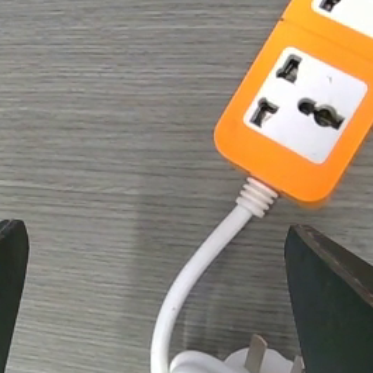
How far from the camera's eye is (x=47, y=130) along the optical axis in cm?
25.7

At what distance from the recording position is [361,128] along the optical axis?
196 mm

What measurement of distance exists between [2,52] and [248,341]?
7.01 inches

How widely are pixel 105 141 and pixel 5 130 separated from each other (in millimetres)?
53

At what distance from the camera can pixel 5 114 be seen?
262 millimetres

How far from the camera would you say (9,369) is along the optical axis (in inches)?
9.74

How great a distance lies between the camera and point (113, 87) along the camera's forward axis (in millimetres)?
252

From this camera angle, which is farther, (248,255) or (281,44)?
(248,255)

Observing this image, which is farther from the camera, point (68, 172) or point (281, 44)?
point (68, 172)

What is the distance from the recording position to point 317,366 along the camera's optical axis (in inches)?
4.90

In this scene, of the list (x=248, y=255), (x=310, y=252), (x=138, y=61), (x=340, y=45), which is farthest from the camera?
(x=138, y=61)

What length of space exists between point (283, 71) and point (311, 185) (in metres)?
0.045

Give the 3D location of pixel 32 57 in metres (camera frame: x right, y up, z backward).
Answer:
(-0.074, 0.063, -0.263)

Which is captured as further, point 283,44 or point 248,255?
point 248,255

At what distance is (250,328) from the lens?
0.744 feet

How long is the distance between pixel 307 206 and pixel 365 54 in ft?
0.193

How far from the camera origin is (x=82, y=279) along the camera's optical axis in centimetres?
24.5

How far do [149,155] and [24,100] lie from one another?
6.9 cm

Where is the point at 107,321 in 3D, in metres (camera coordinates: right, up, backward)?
(-0.034, -0.059, -0.240)

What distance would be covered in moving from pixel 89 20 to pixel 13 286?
160 mm

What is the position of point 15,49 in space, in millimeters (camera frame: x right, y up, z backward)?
(-84, 67, -265)

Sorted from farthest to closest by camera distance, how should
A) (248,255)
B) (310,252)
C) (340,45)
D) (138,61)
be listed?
(138,61) → (248,255) → (340,45) → (310,252)

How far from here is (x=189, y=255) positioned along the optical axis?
0.235 m
